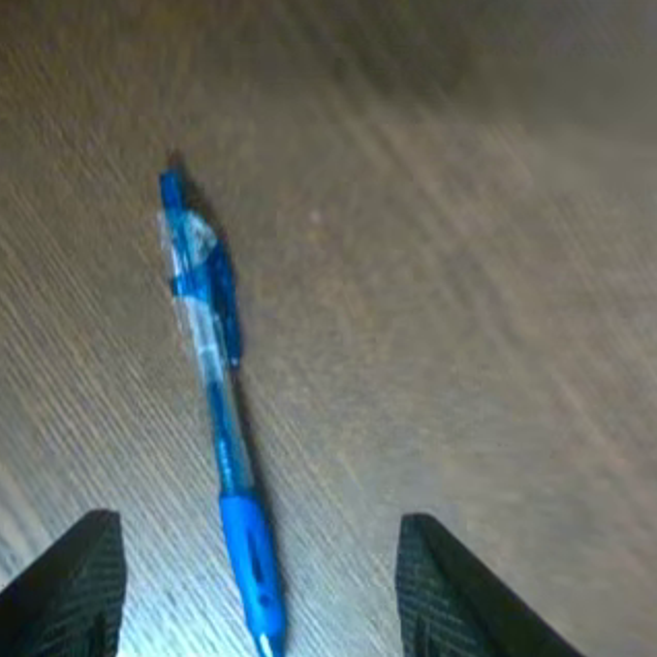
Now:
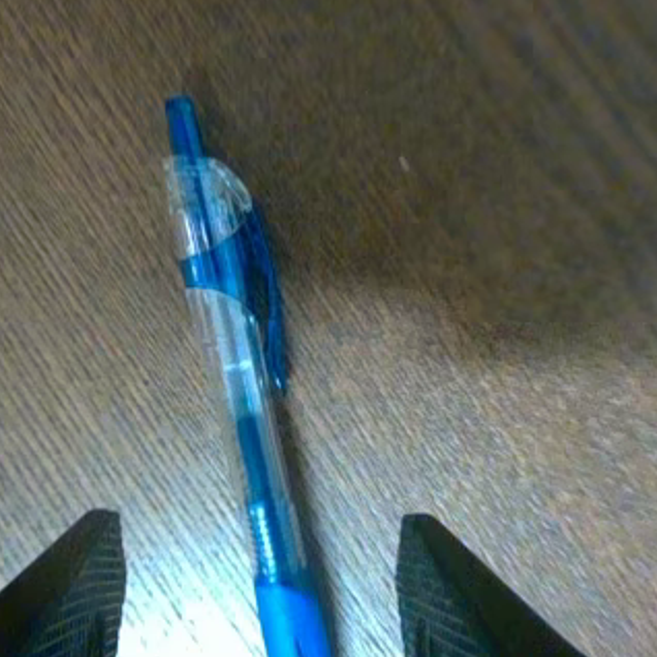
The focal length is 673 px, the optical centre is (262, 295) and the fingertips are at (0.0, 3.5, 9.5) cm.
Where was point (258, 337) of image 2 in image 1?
[221, 330]
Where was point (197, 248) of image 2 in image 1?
[180, 271]
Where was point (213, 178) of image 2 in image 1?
[191, 224]
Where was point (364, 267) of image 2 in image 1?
[290, 283]
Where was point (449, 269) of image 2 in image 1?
[344, 285]
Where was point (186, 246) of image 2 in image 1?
[173, 269]
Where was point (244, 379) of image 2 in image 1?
[211, 358]
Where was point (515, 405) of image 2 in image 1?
[389, 374]
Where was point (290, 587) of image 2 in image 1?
[242, 497]
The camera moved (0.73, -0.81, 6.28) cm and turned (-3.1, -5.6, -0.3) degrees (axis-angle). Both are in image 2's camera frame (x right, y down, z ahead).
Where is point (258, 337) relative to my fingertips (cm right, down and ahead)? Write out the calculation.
Match in image 1: (221, 330)
Lens distortion: small
Without the rotation = (221, 330) rotated by (3.1, 5.6, 0.3) degrees = (287, 293)
Parallax in y = 293 - 337 = -44 px
Pixels from centre = 293 - 295 = -2 px
Depth = (focal length · move down - pixels from centre · move ahead) / parallax = (673 · (-0.81) - (-2) · 6.28) / (-44) = (-545.13 - (-12.56)) / (-44) = -532.57 / (-44) = 12.1 cm
Right of the camera = (x - centre x) · depth / focal length = (258 - 262) · 12.1 / 673 = -0.1 cm
Down from the camera = (y - centre y) · depth / focal length = (337 - 295) · 12.1 / 673 = 0.8 cm
From the fingertips = (right, down, depth) - fingertips = (-0.1, 0.8, 12.1) - (0.0, 3.5, 9.5) = (-0.1, -2.7, 2.6) cm
Between the fingers? no
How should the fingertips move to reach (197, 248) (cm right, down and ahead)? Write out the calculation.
Match in image 1: (180, 271)
Lens distortion: small
Without the rotation = (180, 271) rotated by (3.1, 5.6, 0.3) degrees = (246, 234)
Parallax in x = 246 - 197 = 49 px
Pixels from centre = 246 - 262 = -16 px
Depth = (focal length · move right - pixels from centre · move ahead) / parallax = (673 · 0.73 - (-16) · 6.28) / 49 = (491.29 - (-100.48)) / 49 = 591.77 / 49 = 12.1 cm
Right of the camera = (x - centre x) · depth / focal length = (197 - 262) · 12.1 / 673 = -1.2 cm
Down from the camera = (y - centre y) · depth / focal length = (248 - 295) · 12.1 / 673 = -0.8 cm
From the fingertips = (right, down, depth) - fingertips = (-1.2, -0.8, 12.1) - (0.0, 3.5, 9.5) = (-1.2, -4.3, 2.6) cm
Between the fingers? no
